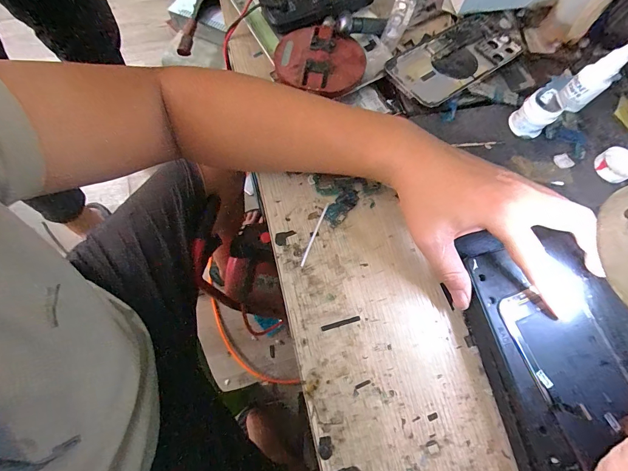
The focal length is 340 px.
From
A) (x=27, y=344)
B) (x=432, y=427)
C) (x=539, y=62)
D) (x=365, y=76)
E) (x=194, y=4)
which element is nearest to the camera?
(x=27, y=344)

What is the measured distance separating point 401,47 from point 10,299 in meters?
0.439

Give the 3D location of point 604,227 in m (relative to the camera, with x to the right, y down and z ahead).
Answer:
(0.168, -0.005, 0.197)

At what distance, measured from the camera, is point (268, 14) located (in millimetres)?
374

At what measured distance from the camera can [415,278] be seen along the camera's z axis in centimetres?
32.6

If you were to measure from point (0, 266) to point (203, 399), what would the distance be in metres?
0.433

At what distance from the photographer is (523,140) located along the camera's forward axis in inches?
13.98

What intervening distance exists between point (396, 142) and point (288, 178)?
11.6 centimetres

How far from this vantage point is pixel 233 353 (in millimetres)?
981

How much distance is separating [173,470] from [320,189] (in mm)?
478

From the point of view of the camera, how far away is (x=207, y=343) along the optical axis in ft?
3.212

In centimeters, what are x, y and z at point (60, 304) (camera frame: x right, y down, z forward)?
(-20.0, 5.5, 26.7)

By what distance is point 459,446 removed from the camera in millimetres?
283

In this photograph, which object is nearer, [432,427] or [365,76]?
[432,427]

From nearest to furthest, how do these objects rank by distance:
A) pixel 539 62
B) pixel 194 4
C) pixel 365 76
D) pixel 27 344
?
pixel 27 344 < pixel 365 76 < pixel 539 62 < pixel 194 4

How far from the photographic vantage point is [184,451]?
0.522m

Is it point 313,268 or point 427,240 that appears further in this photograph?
point 313,268

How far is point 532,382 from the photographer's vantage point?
265mm

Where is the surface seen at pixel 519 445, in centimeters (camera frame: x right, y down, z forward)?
(16.2, 16.6, 26.8)

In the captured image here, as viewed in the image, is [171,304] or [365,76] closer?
[365,76]

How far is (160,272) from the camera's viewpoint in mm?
570

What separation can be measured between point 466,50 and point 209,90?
289 mm

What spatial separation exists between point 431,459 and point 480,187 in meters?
0.224
